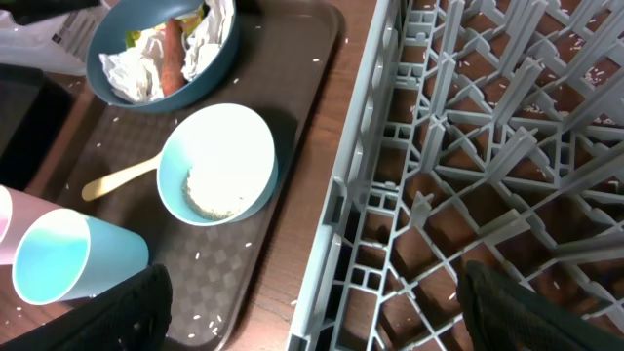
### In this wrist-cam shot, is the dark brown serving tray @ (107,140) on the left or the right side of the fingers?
Left

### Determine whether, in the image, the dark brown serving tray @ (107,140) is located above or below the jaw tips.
Above

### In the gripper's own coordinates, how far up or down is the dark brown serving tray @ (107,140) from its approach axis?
Down by 2.2 inches

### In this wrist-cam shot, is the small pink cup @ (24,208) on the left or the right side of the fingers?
Left

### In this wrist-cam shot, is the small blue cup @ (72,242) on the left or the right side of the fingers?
Left

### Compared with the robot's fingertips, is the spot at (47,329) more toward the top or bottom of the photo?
Bottom

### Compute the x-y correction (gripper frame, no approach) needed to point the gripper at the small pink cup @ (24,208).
Left by 10.8 inches, then down by 3.3 inches

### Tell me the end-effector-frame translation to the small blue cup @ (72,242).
Left by 9.2 inches, then down by 4.7 inches, then forward by 7.1 inches

